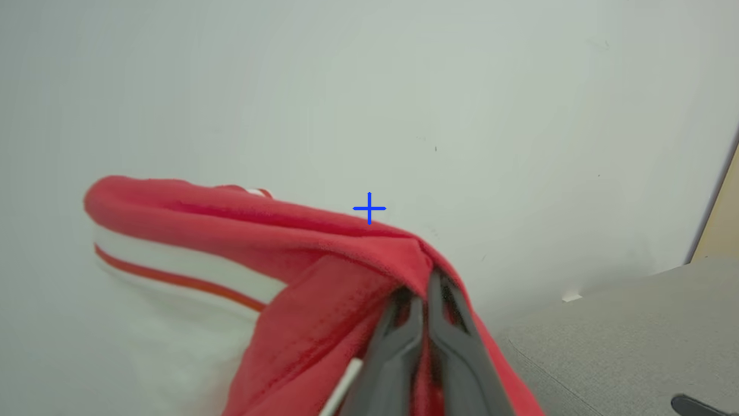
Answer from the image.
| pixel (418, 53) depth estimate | 62.2 centimeters |
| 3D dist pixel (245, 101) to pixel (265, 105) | 2.5 centimeters |
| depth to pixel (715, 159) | 124.9 centimeters |
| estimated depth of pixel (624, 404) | 43.3 centimeters |
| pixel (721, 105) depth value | 114.3 centimeters |
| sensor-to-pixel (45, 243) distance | 47.8 centimeters |
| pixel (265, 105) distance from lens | 54.7 centimeters |
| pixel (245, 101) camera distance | 53.5 centimeters |
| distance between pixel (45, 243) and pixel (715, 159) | 188.2 centimeters |
